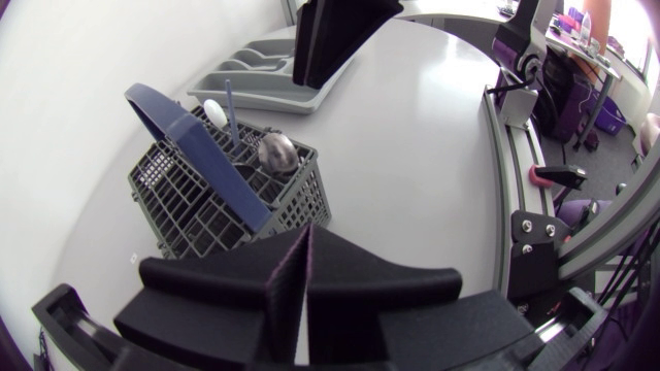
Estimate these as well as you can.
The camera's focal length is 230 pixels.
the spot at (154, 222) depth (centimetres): 17.7
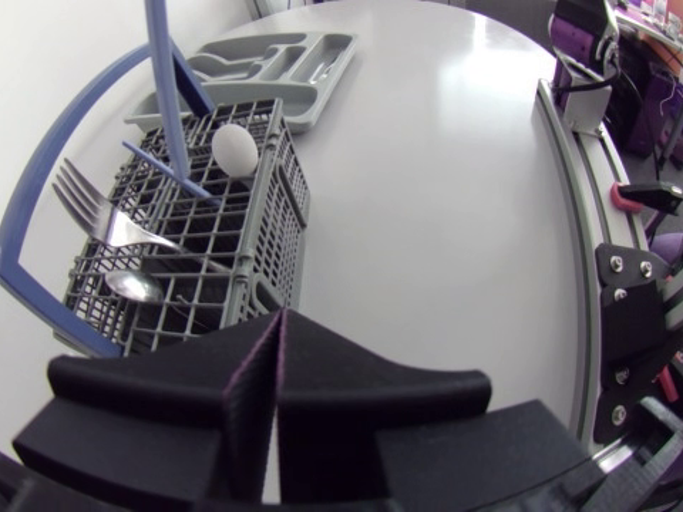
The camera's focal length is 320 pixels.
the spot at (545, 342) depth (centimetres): 22.5
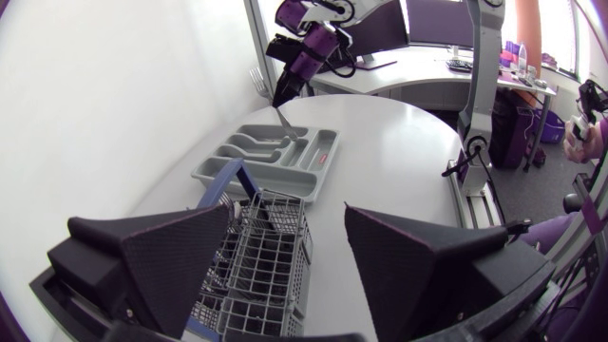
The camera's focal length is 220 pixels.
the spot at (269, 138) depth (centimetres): 73.2
